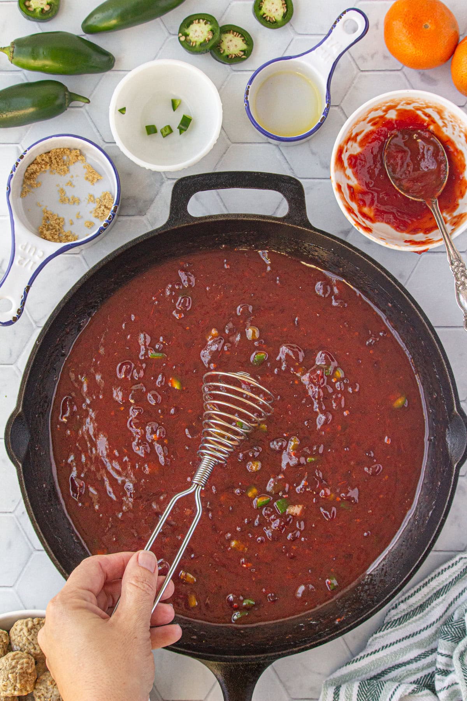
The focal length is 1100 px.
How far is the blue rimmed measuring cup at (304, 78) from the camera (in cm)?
81.7
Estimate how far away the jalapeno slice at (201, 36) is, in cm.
81.7
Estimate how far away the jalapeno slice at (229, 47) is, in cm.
82.5
